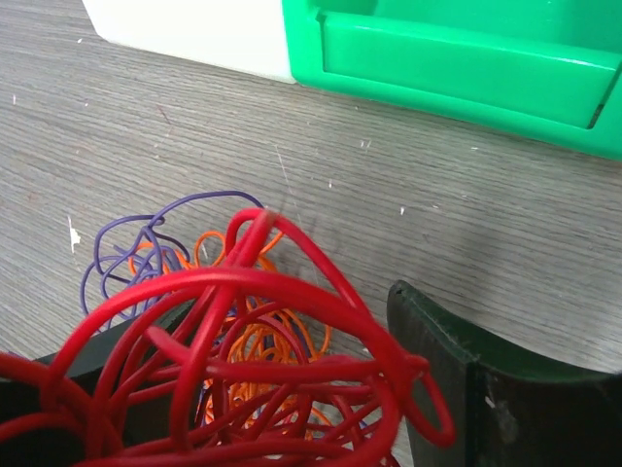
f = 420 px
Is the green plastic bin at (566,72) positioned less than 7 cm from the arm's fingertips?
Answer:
No.
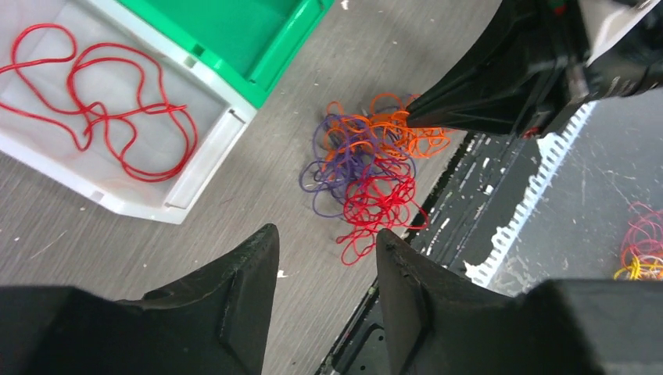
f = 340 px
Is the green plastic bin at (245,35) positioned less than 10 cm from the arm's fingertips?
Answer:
No.
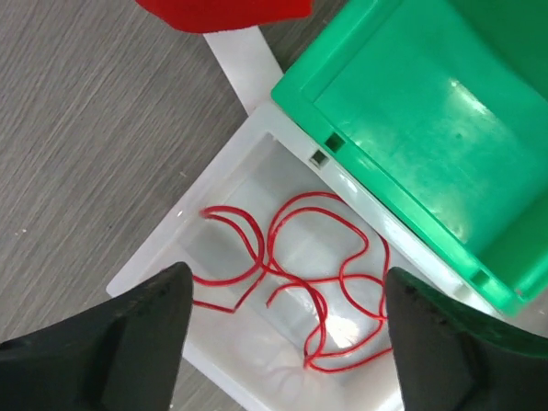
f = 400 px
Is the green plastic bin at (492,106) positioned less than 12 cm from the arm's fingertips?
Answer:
No.
